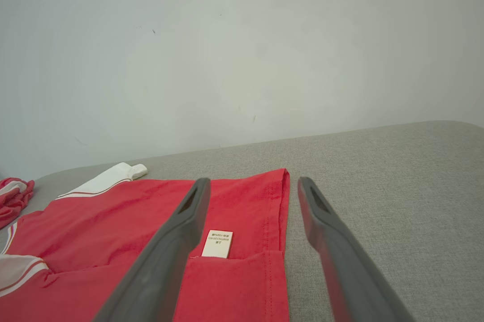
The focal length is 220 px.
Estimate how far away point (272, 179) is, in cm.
29.1
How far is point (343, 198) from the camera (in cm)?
26.0
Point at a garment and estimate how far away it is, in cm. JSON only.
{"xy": [87, 236], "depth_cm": 28.2}
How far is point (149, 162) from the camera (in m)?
0.463
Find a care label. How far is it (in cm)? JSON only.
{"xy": [218, 242], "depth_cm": 22.7}
